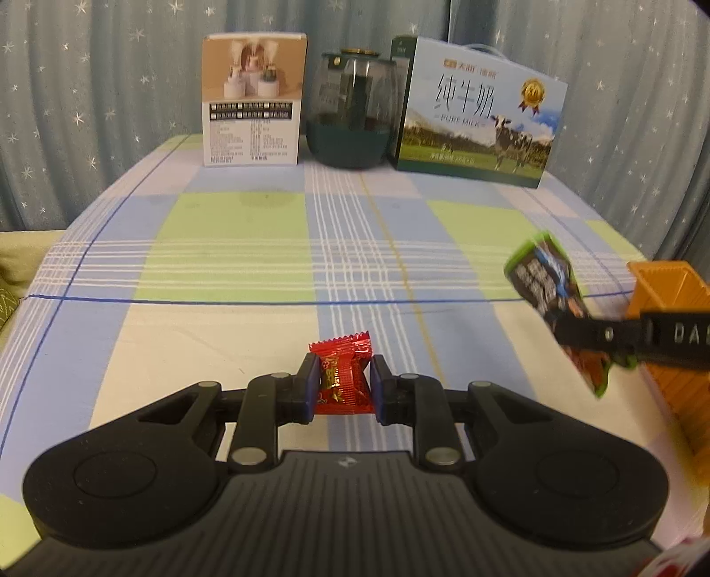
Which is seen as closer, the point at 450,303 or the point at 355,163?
the point at 450,303

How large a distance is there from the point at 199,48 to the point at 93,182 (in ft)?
1.34

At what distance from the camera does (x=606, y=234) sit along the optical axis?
0.42 metres

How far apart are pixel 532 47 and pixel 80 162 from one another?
1.06 metres

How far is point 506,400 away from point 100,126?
832 mm

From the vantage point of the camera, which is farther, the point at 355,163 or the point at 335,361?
the point at 355,163

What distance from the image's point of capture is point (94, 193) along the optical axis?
24.28 inches

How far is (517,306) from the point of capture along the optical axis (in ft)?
0.88

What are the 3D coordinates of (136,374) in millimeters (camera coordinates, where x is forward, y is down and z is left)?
(177, 61, 136)

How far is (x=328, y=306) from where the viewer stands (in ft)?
0.80

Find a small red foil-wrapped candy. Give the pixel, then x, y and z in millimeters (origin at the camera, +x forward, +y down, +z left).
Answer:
(341, 384), at (137, 44, 2)

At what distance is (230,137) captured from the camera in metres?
0.40

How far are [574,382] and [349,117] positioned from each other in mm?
402

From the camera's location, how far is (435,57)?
1.176 feet

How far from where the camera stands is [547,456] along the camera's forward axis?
0.05 m

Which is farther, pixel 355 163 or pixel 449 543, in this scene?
pixel 355 163

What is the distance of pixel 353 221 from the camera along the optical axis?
338mm

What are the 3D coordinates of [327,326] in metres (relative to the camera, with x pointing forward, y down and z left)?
(0.230, 0.031, 0.013)
